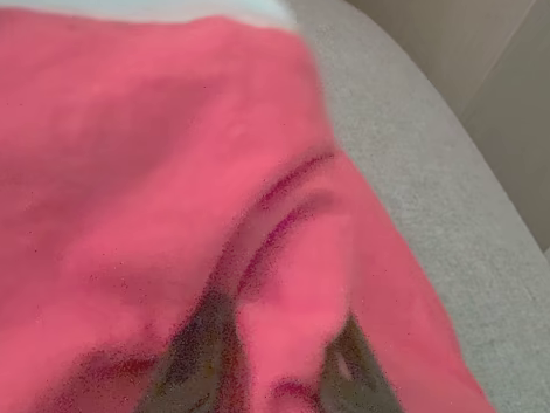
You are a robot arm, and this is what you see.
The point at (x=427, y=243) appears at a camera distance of 8.8 inches.
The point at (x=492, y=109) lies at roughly 14.7 inches from the camera.
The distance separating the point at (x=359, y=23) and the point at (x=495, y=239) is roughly 6.3 inches.
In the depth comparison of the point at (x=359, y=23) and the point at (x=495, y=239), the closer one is the point at (x=495, y=239).
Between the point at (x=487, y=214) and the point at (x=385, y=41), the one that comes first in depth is the point at (x=487, y=214).
